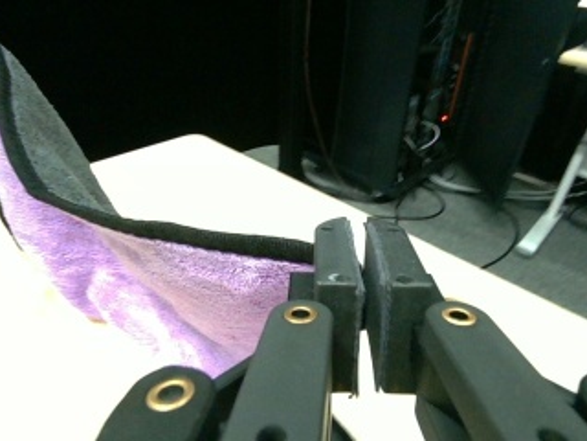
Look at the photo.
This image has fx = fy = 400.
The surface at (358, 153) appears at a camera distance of 6.1 ft.
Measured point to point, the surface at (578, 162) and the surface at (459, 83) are 2.2 ft apart.
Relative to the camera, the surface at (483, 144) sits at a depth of 6.0 ft.
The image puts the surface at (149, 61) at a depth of 3.9 ft.
